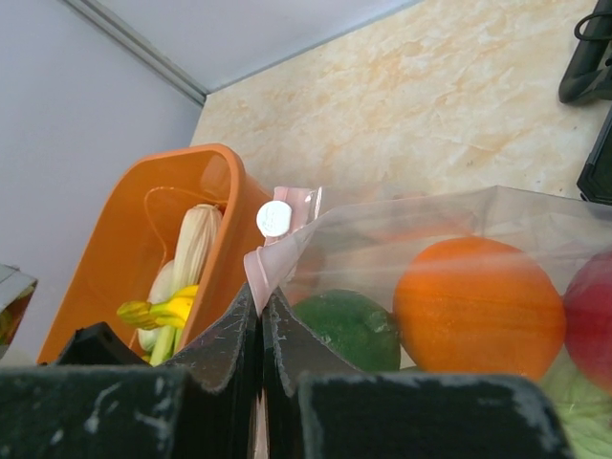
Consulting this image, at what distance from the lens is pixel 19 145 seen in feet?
2.07

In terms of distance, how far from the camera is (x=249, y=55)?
0.77m

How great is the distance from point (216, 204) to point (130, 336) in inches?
8.52

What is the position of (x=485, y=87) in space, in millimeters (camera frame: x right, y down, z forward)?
(186, -148, 446)

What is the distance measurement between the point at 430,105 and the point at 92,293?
0.47 meters

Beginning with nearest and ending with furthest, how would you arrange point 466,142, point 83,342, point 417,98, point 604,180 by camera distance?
1. point 83,342
2. point 604,180
3. point 466,142
4. point 417,98

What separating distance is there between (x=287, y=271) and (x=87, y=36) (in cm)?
78.9

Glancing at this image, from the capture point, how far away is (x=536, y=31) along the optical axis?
0.44m

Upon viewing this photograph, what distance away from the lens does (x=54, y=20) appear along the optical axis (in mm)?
681

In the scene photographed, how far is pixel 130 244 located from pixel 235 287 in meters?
0.26

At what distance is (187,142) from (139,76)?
0.536 ft

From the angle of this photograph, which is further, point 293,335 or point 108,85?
point 108,85

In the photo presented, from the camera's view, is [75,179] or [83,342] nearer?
[83,342]

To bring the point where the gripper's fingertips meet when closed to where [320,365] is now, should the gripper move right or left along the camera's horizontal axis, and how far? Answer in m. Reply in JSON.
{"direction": "right", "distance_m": 0.019}

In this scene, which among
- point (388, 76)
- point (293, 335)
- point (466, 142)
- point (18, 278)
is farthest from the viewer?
point (388, 76)

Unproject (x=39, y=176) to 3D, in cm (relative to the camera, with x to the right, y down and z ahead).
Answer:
(-44.3, -8.8, 65.1)

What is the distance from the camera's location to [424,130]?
47.2 cm

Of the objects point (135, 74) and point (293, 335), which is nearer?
point (293, 335)

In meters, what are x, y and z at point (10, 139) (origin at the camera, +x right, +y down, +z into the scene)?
(-0.474, -0.145, 0.621)

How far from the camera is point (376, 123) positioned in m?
0.52

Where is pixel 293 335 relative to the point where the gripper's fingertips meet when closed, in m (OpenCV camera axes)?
(0.013, 0.003, -0.054)

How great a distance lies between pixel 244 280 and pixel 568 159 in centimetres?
29.6

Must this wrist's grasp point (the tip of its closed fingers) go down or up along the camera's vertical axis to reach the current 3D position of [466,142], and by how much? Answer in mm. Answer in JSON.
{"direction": "up", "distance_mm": 110}

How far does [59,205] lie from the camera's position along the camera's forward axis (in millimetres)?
673

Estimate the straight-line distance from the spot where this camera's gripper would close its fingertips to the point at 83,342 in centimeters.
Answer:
13.0

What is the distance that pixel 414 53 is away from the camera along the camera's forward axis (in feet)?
1.75

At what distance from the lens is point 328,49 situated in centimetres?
65.2
